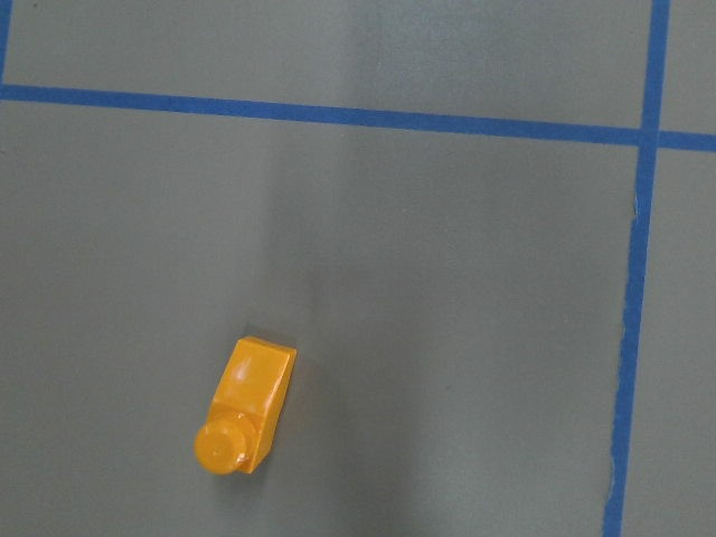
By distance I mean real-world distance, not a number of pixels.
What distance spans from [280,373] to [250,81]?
17.4cm

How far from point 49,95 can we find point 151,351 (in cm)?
17.2

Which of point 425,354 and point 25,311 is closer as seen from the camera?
point 425,354

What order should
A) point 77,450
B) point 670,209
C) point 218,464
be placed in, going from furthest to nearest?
1. point 77,450
2. point 670,209
3. point 218,464

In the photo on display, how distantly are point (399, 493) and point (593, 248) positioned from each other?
177mm

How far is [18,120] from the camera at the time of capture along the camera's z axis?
32.3cm

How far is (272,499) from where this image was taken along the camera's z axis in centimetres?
30.2

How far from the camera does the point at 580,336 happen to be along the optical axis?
11.42 inches

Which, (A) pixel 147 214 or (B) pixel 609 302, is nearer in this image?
(B) pixel 609 302

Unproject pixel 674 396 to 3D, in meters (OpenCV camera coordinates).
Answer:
(0.174, 0.072, 0.285)

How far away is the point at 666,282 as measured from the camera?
0.942 feet

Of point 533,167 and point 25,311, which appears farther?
point 25,311

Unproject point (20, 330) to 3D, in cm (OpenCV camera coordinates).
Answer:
(-20.9, 3.9, 31.8)

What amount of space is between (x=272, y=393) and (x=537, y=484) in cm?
15.7

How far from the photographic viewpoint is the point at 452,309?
296mm

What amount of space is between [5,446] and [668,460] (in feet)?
1.28

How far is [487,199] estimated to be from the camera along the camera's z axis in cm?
29.7

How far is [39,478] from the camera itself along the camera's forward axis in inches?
12.35

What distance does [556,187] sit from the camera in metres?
0.29

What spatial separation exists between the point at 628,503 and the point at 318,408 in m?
0.18

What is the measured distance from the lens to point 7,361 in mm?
318

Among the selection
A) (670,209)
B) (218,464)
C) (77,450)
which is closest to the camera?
(218,464)

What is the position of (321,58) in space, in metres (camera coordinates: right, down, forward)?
(-0.022, -0.124, 0.308)
